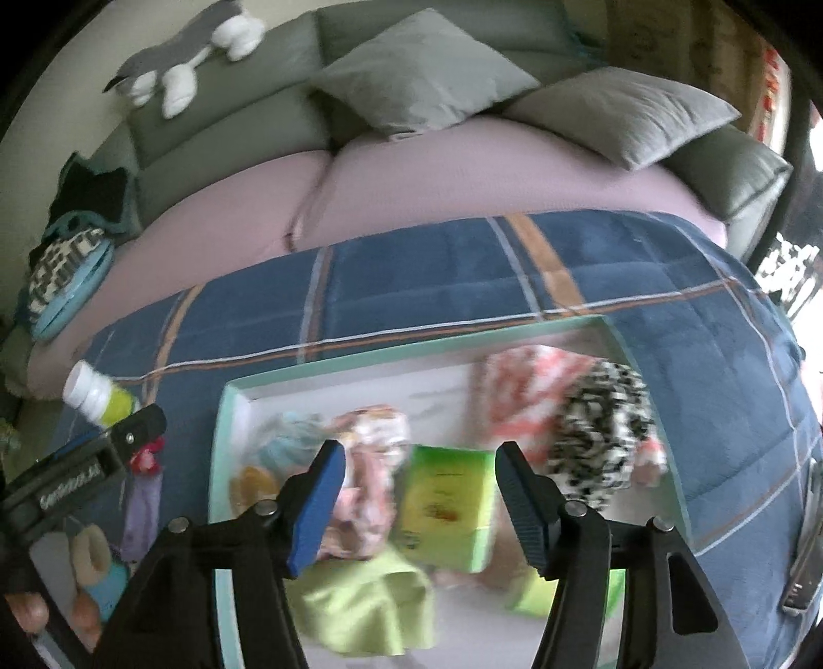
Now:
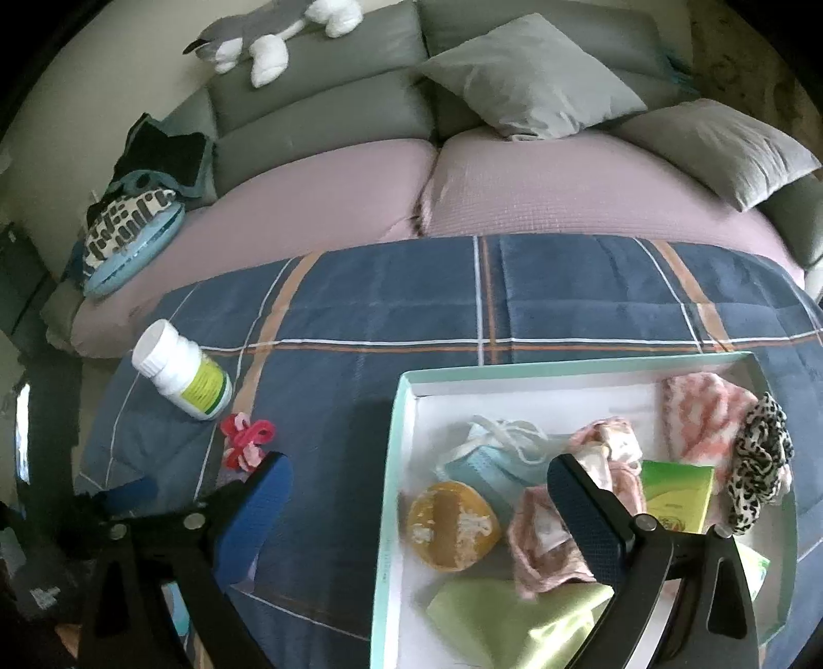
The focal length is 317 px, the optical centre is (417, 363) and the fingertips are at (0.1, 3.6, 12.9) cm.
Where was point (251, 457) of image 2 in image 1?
[146, 461]
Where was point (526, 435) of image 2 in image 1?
[309, 426]
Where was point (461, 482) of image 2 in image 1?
[262, 468]
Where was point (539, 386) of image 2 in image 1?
[343, 379]
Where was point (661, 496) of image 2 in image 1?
[427, 482]
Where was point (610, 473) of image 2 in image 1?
[352, 457]
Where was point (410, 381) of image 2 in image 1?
[237, 388]
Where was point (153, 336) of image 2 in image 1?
[75, 375]
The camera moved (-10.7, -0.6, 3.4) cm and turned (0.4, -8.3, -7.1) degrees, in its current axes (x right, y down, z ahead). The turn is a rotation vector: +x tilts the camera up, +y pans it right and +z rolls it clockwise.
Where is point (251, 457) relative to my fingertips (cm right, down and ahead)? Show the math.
Same point in image 1: (146, 461)
Lens distortion: too large to triangulate
Depth by eye: about 20.2 cm
Right of the camera: about -12.1 cm
Down from the camera: about 6.9 cm
Offset = (right, down, depth) - fingertips = (-12.1, 6.9, 20.2) - (0.1, 3.6, 12.9) = (-12.2, 3.3, 7.3) cm
Between the fingers? no
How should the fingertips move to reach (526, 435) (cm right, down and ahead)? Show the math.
Same point in image 1: (309, 426)
Lens distortion: too large to triangulate
Depth by eye: about 16.7 cm
Right of the camera: about 6.1 cm
Down from the camera: about 4.1 cm
Offset = (right, down, depth) - fingertips = (6.1, 4.1, 16.7) - (0.1, 3.6, 12.9) = (6.0, 0.5, 3.8) cm
Between the fingers? no
